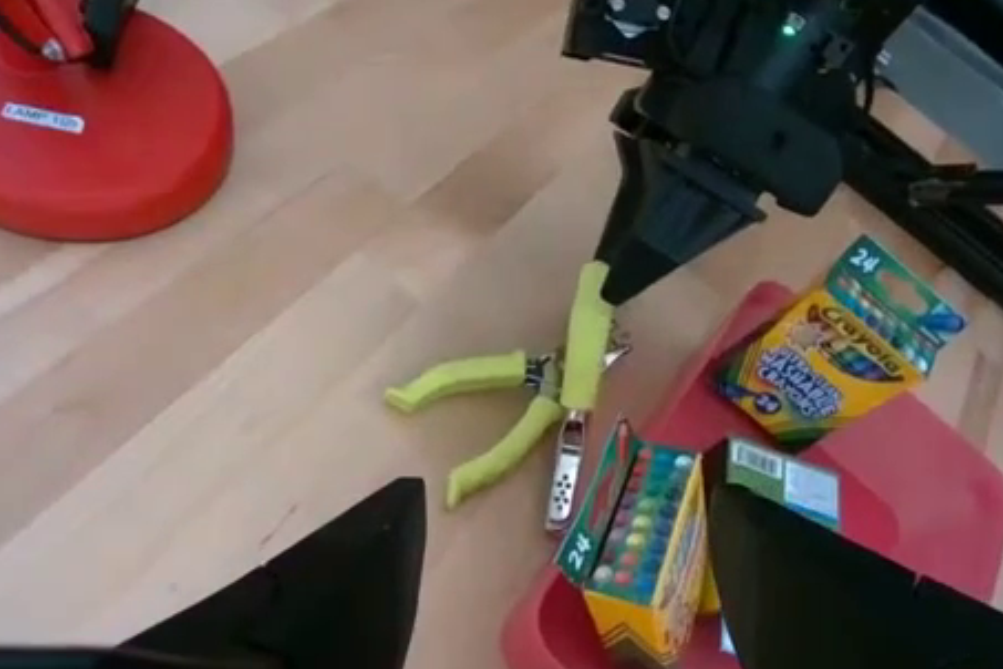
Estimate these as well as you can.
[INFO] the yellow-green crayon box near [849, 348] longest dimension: 11.5 centimeters
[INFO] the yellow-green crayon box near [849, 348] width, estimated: 7.1 centimeters
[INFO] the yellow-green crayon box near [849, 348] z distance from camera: 37.4 centimeters
